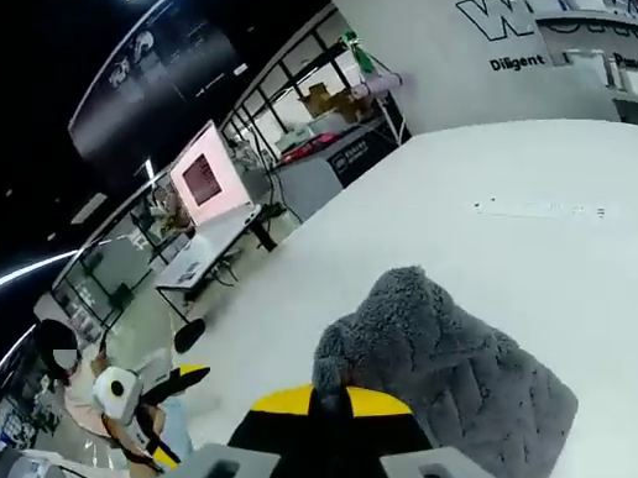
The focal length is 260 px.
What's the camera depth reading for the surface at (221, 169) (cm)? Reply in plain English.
The picture puts the surface at (221, 169) at a depth of 58.4 cm.

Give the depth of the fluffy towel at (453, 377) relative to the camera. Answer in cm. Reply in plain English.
In camera coordinates, the fluffy towel at (453, 377) has a depth of 10.3 cm.

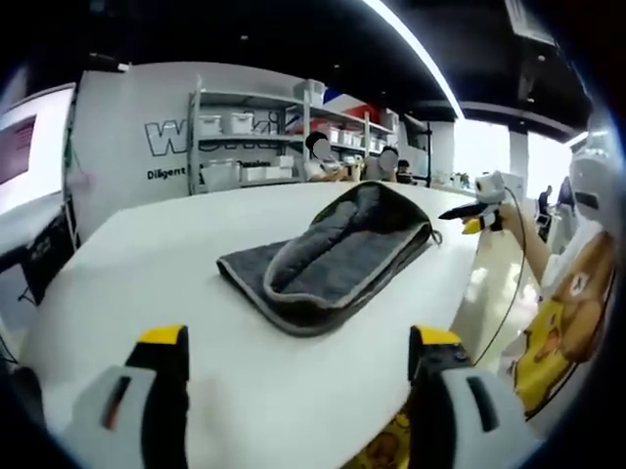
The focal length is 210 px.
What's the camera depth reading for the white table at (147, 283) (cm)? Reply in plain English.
The picture puts the white table at (147, 283) at a depth of 21.6 cm.

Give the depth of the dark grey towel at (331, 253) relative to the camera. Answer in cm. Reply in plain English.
In camera coordinates, the dark grey towel at (331, 253) has a depth of 24.8 cm.

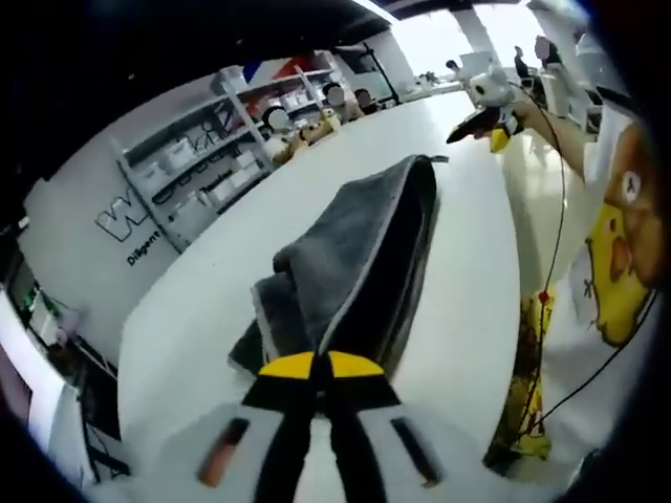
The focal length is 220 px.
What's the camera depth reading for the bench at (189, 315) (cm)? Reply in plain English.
The picture puts the bench at (189, 315) at a depth of 38.9 cm.

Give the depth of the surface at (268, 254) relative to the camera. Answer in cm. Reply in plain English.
In camera coordinates, the surface at (268, 254) has a depth of 41.1 cm.

